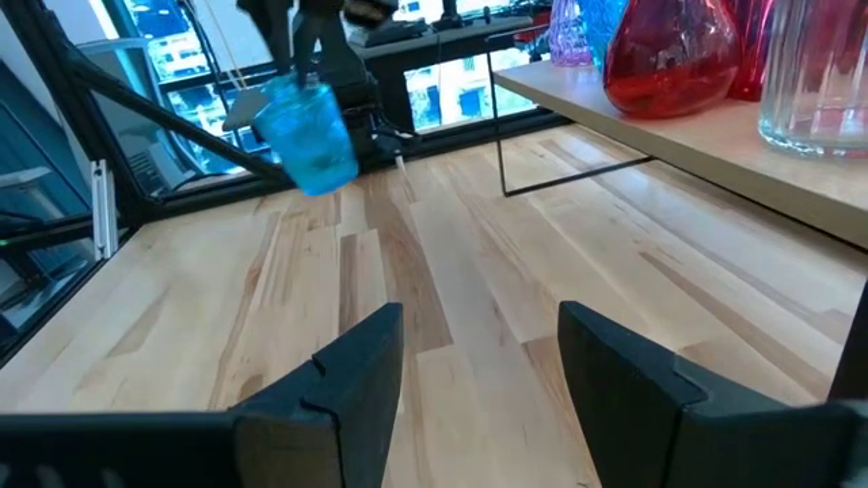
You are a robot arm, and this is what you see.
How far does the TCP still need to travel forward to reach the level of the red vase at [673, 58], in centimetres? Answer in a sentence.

The axial distance from the jaws to the red vase at [673, 58] is 13.8 cm.

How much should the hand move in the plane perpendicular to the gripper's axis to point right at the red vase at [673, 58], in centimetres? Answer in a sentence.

The end effector points straight at the red vase at [673, 58] after shifting 10.2 cm right and 6.6 cm up.

